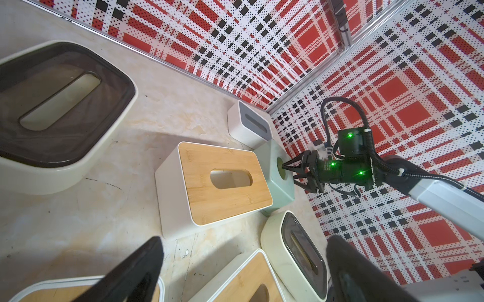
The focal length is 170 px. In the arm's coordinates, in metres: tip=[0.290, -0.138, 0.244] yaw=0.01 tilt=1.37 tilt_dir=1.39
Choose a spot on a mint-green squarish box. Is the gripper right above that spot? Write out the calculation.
Mint-green squarish box: pixel (273, 156)
Going straight down, the gripper lands at: (117, 300)
Error right in the image ≈ 0.227 m
Error up in the image ≈ 0.311 m
Image right, in the arm's axes = (cos(yaw), sin(yaw)) = (cos(0.01), sin(0.01)) = (1.000, 0.010)
Image up, in the arm's axes = (-sin(yaw), cos(yaw)) = (-0.010, 1.000)
Move = error right * image right + error up * image up = 0.227 * (1.000, 0.010) + 0.311 * (-0.010, 1.000) = (0.224, 0.313) m
Goal = tip + move = (0.290, -0.138) + (0.224, 0.313) = (0.514, 0.175) m
Length of the move = sqrt(0.224^2 + 0.313^2) = 0.385 m
Lined up (within 0.02 m)? 0.385 >= 0.02, so no
